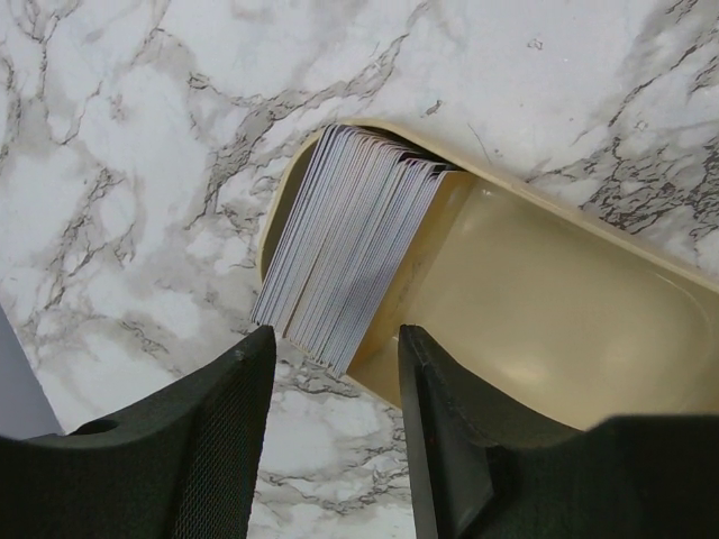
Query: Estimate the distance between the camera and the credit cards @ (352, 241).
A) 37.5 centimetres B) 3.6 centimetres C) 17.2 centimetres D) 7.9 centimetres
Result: C
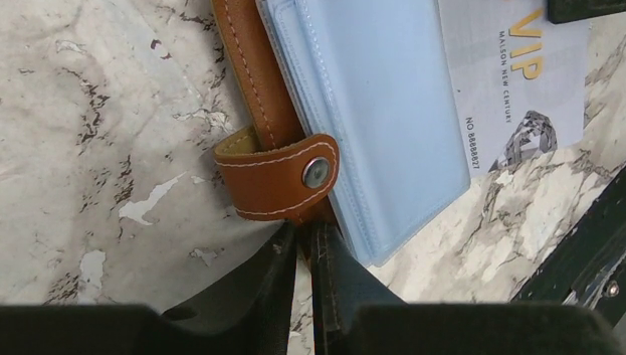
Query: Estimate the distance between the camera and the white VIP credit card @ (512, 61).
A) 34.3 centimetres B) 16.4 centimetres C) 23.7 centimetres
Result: B
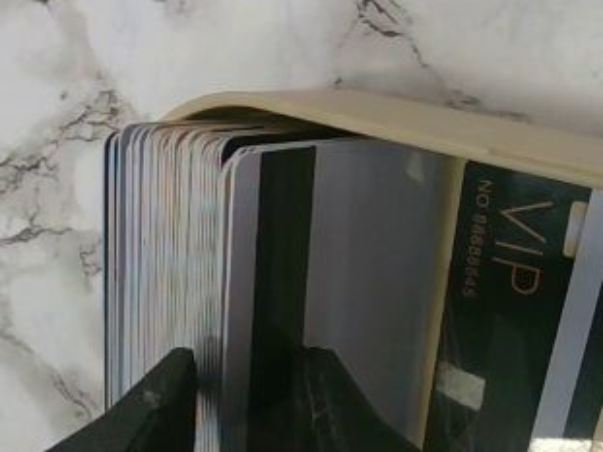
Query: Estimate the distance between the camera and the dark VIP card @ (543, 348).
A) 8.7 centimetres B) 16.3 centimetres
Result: B
